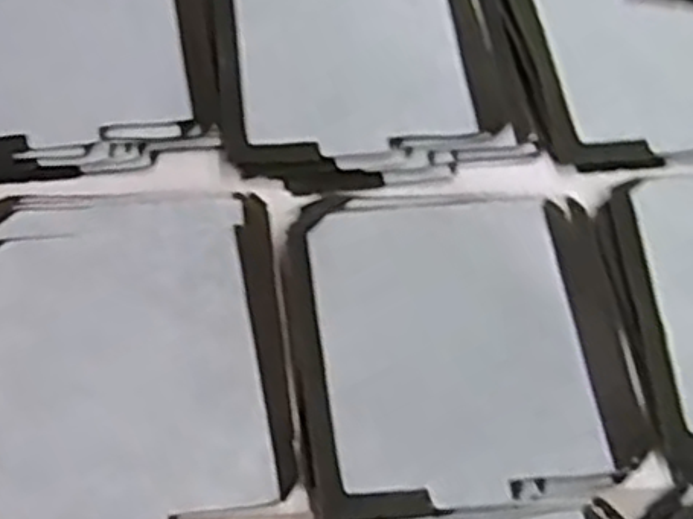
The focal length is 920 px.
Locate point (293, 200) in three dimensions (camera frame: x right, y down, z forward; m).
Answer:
(-0.025, -0.027, 0.422)

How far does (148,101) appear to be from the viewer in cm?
42.4

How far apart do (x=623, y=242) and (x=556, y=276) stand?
0.125 ft

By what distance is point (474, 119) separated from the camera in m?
0.451

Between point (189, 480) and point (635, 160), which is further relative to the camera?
point (635, 160)

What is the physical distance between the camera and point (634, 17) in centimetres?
48.9

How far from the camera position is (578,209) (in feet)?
1.439

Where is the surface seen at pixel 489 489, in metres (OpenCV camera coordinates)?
(0.055, 0.090, 0.360)

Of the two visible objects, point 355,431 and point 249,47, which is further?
point 249,47

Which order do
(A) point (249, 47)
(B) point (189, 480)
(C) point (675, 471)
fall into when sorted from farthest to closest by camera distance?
(A) point (249, 47)
(C) point (675, 471)
(B) point (189, 480)

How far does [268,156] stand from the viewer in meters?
0.427

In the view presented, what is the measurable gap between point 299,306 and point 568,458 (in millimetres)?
124

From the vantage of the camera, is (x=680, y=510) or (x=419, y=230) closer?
(x=680, y=510)

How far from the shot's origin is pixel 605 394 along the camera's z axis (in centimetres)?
39.0

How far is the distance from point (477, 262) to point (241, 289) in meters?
0.105

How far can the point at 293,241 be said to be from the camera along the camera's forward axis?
40.5cm

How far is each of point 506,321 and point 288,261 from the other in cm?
9.6

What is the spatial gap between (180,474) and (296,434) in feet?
0.162

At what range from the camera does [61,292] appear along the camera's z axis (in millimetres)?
369

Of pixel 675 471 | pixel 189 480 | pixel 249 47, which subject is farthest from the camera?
pixel 249 47

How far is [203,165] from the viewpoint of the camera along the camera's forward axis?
1.382 ft

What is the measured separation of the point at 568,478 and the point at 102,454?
18.2 centimetres

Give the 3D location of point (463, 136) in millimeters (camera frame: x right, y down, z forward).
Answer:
(54, -57, 448)
